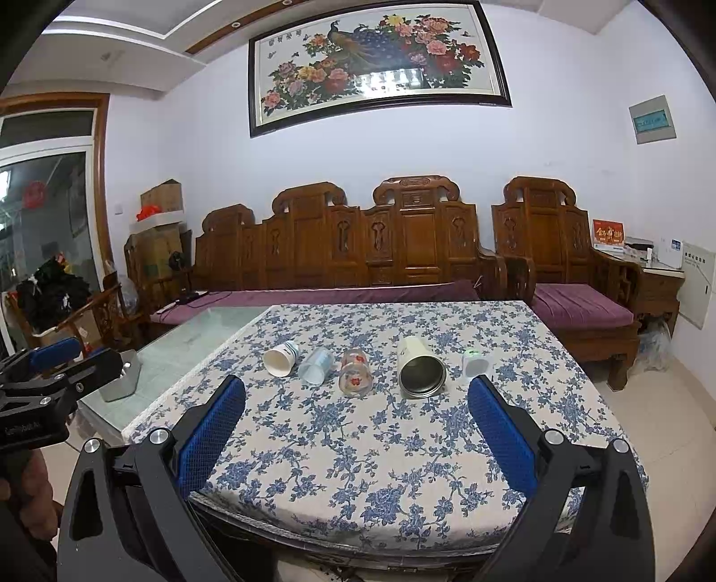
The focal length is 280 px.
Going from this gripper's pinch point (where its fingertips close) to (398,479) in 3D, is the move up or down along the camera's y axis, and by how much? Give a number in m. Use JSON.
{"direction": "down", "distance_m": 0.212}

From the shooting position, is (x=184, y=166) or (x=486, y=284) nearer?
(x=486, y=284)

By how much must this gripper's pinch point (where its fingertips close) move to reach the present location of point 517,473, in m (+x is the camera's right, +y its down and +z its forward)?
(0.050, 0.018, -0.065)

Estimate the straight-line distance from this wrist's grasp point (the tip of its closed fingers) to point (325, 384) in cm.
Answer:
47.1

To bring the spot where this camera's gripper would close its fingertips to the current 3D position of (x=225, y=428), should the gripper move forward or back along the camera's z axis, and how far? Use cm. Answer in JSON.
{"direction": "back", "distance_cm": 4.0}

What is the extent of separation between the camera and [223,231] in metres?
1.914

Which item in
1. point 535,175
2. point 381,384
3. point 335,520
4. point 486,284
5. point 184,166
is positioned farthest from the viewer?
point 184,166

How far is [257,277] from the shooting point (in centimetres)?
187.6

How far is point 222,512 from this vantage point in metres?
0.328

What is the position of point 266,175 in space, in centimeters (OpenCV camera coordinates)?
(-63.9, -89.7, 174.9)

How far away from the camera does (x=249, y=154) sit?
172.6 cm

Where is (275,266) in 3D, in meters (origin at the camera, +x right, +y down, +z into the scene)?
(-0.557, -0.240, 1.830)

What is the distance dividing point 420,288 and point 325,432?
3.873ft

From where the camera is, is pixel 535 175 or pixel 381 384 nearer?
pixel 381 384

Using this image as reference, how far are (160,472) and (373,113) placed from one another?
188.0cm

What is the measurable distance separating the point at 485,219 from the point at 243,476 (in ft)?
5.542

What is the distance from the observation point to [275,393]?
0.550 m

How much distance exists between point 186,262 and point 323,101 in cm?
169.9

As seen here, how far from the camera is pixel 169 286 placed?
1.749m

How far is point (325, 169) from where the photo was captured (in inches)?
64.76

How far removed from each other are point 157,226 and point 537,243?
2.676 metres

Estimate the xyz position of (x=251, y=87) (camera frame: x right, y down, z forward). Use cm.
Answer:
(-80.6, -163.8, 152.2)

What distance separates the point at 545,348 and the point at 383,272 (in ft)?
3.788

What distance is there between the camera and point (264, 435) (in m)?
0.425

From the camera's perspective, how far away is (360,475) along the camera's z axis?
13.38 inches

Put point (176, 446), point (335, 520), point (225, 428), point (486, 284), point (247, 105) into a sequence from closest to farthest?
point (176, 446) < point (225, 428) < point (335, 520) < point (486, 284) < point (247, 105)

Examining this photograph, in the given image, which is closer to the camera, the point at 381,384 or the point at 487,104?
the point at 381,384
